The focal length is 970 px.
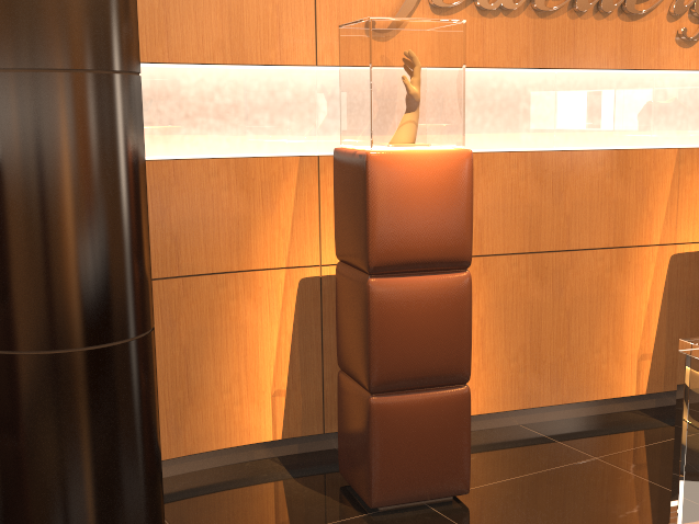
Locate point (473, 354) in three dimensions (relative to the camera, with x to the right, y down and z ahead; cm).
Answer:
(63, 47, 492)

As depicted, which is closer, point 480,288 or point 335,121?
point 335,121

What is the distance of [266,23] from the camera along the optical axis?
4364 millimetres

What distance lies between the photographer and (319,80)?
177 inches

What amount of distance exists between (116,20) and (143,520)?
5.29 feet

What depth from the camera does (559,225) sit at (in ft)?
16.3

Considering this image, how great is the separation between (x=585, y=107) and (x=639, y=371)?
147cm

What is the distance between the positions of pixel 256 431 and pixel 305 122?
1465 mm

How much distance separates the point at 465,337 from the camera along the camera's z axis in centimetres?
399

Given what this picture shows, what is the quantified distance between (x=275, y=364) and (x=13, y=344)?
5.74ft

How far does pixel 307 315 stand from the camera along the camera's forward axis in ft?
15.2

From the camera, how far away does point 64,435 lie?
3.05 m

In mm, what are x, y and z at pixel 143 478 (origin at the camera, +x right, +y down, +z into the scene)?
(-684, 720, 3245)

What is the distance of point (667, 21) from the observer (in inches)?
196

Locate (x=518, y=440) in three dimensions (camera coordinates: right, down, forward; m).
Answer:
(0.86, 0.91, 4.89)

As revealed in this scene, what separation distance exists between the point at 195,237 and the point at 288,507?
4.09 feet

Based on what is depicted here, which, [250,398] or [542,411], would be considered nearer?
[250,398]

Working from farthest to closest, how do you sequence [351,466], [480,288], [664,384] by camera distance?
[664,384] → [480,288] → [351,466]

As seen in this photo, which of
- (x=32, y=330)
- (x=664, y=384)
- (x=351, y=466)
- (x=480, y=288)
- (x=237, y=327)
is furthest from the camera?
(x=664, y=384)

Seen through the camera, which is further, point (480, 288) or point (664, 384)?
point (664, 384)

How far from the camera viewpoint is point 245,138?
440cm

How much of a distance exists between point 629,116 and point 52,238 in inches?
125

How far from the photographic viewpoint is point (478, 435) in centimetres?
497
